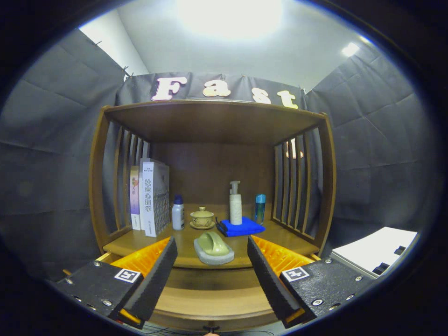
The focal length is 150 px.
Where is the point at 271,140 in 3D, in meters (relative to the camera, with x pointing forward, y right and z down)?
(0.548, 0.177, -0.120)

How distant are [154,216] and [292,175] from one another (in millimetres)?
449

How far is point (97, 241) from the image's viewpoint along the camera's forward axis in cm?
21.0

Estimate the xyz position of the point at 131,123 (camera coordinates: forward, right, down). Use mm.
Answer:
(350, -250, -145)

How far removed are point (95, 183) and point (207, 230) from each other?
0.373 metres

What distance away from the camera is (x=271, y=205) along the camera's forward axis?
615 millimetres

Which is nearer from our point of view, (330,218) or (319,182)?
(330,218)

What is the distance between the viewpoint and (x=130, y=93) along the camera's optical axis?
0.986 metres

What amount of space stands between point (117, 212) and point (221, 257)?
296mm

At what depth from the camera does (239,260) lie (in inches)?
10.67

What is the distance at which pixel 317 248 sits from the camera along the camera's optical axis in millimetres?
278

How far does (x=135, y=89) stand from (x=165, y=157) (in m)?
1.018

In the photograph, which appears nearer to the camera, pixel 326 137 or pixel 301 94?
pixel 326 137

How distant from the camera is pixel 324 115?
0.993 ft

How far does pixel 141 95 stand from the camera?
39.89 inches

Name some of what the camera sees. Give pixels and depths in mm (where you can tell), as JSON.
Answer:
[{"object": "lidded tea cup", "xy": [202, 218], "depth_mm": 457}, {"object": "wooden countertop", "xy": [131, 242], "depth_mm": 296}, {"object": "white box", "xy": [375, 252]}, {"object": "countertop stand books", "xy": [150, 196], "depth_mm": 362}, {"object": "pump bottle", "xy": [236, 203], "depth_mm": 514}, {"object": "drawer", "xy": [211, 298]}]

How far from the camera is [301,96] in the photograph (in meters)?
1.300

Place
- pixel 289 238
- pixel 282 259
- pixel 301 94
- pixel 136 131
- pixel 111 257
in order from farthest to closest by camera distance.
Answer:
pixel 301 94, pixel 136 131, pixel 289 238, pixel 111 257, pixel 282 259
